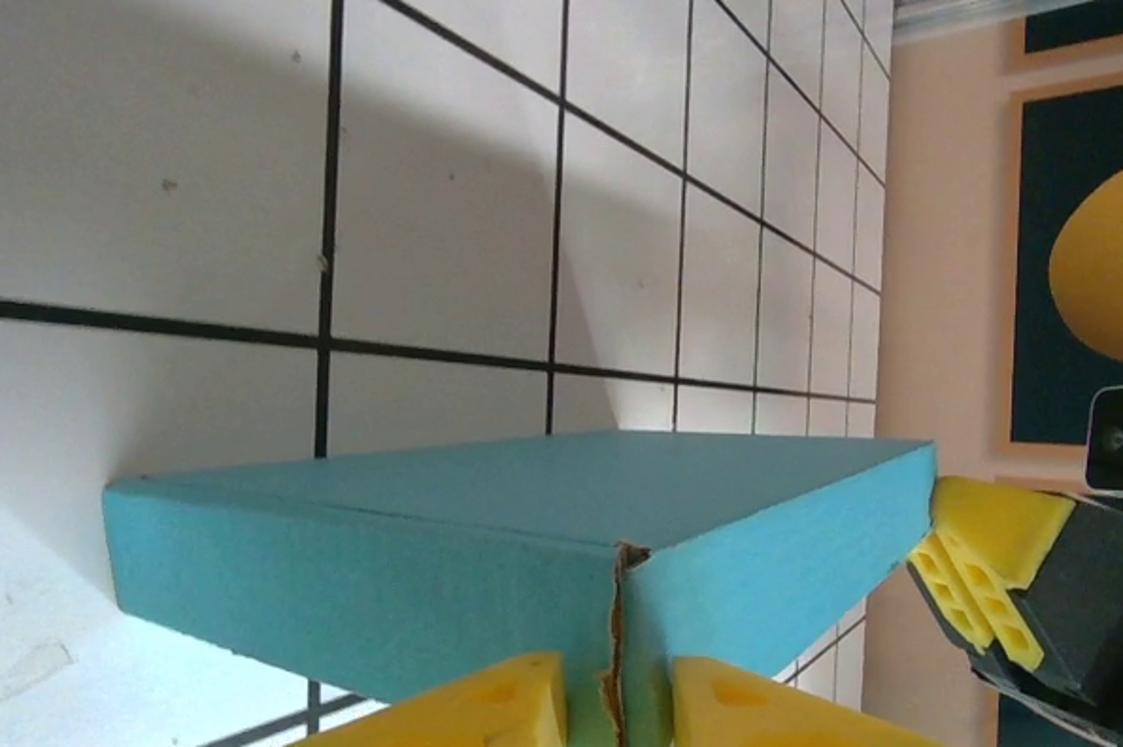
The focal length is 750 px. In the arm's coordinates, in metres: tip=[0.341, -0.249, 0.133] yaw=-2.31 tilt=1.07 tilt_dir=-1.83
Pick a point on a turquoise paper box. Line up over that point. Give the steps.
Turquoise paper box: pixel (384, 574)
Going straight down, the gripper lands at: (436, 646)
Offset right in the image ≈ -0.002 m
Offset up in the image ≈ 0.011 m
Image right, in the arm's axes = (cos(yaw), sin(yaw)) = (cos(-2.31), sin(-2.31)) = (-0.674, -0.739)
Image up, in the arm's axes = (-sin(yaw), cos(yaw)) = (0.739, -0.674)
Move = offset right · image right + offset up · image up = -0.002 · (-0.674, -0.739) + 0.011 · (0.739, -0.674) = (0.009, -0.006) m
Goal = tip + move = (0.341, -0.249) + (0.009, -0.006) = (0.350, -0.255) m
Distance to move = √(0.009² + (-0.006)²) = 0.011 m
Already lined up (within 0.02 m)? 0.011 < 0.02, so yes
